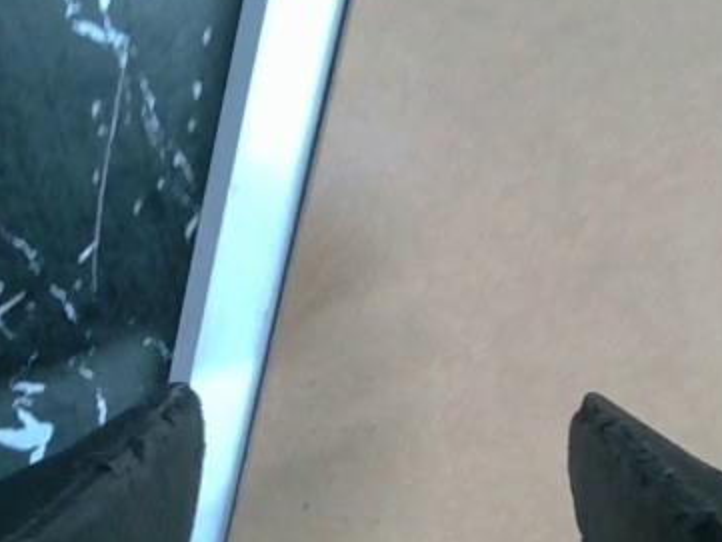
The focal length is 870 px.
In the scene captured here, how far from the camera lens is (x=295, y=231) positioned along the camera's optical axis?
177 millimetres

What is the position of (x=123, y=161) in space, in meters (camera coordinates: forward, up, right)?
(0.171, 0.021, -0.046)

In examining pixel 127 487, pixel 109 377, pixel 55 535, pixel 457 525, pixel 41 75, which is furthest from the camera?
pixel 457 525

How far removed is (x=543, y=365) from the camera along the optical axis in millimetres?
218

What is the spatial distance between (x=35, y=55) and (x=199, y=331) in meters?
0.060

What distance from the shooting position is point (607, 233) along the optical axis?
0.697 ft

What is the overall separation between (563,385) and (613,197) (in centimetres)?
5.1

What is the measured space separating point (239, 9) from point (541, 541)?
16.3cm

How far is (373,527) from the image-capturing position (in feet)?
0.696

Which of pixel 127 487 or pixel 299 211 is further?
pixel 299 211

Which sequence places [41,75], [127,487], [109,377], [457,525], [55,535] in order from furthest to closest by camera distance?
1. [457,525]
2. [109,377]
3. [41,75]
4. [127,487]
5. [55,535]

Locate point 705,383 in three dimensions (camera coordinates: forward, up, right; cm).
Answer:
(24.7, -3.3, 10.1)

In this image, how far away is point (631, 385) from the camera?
235 millimetres

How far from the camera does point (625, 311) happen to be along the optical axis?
0.224m

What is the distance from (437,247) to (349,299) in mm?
23

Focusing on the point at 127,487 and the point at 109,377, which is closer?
the point at 127,487

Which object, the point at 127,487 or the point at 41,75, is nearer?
the point at 127,487

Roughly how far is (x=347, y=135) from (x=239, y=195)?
0.082 ft

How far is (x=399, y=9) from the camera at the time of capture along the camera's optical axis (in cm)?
17.1

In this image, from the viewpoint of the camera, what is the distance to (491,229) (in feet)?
0.650

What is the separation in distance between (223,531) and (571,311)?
99 mm

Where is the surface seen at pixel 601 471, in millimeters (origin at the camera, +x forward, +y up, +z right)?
(122, -29, 35)

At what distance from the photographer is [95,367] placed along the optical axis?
0.597 ft
